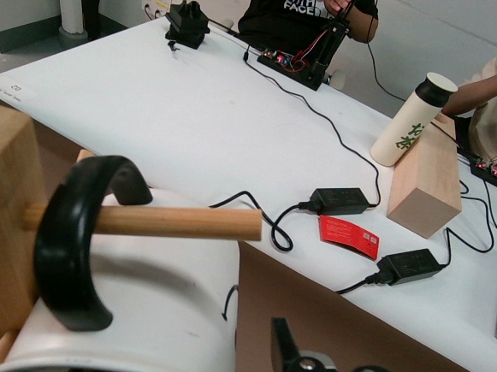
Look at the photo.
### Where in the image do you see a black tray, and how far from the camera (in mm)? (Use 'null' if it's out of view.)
null

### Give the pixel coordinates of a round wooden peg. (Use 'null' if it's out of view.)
(176, 222)

